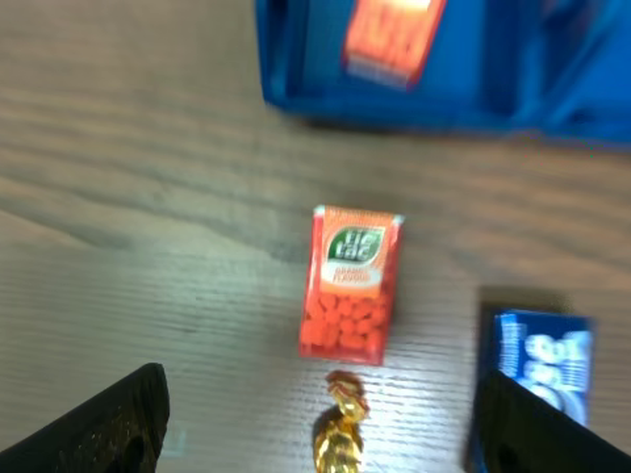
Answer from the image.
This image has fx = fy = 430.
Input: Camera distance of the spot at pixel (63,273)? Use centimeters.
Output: 19.2 cm
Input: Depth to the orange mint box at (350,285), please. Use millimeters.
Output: 174 mm
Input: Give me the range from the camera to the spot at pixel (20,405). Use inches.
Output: 7.5 in
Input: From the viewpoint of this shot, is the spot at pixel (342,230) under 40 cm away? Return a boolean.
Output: True
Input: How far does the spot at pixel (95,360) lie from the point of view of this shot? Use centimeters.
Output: 19.0 cm
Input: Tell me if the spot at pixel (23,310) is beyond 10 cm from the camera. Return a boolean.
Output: True
